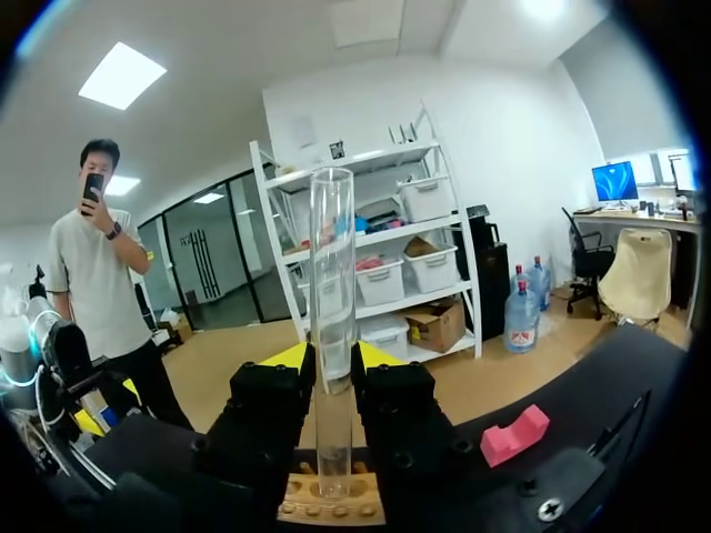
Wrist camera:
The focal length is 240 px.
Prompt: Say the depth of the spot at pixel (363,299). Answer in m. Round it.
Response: 1.5

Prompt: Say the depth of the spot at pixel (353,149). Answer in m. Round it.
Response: 1.7

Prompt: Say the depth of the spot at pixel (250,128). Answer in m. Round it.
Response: 2.5

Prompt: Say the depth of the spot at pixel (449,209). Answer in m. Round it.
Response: 1.2

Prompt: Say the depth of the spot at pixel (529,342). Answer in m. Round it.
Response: 1.1

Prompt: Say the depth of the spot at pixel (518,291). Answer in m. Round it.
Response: 1.2

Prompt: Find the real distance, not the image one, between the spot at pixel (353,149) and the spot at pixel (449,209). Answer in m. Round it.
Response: 0.9

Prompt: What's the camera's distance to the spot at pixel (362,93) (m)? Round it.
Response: 1.6

